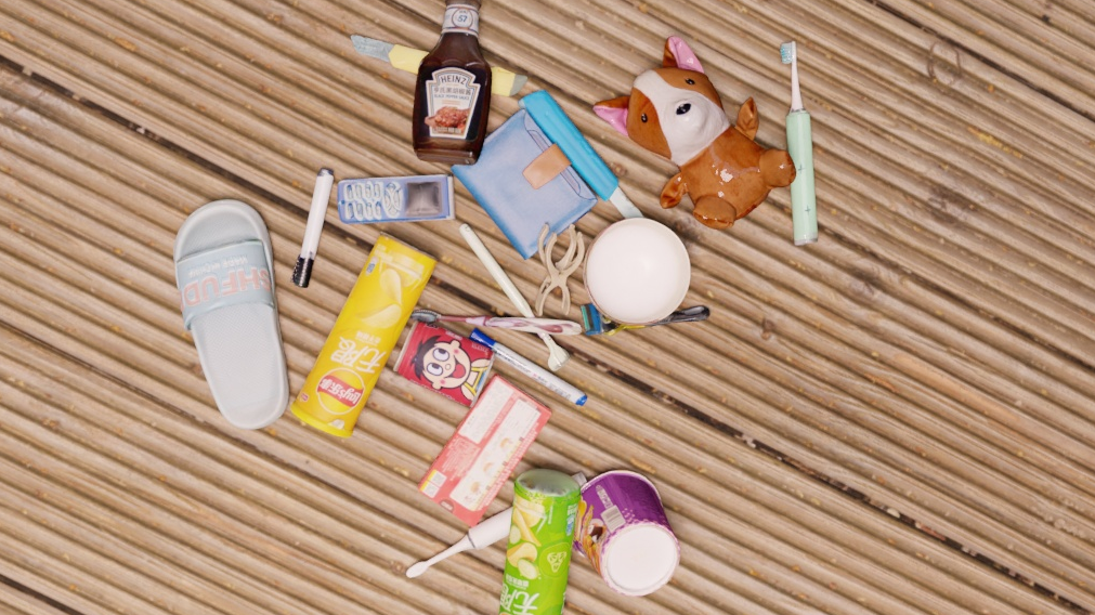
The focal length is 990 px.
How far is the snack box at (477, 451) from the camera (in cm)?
108.1
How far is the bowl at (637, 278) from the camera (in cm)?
106.6
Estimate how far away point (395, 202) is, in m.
1.059
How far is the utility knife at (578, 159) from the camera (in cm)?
108.2
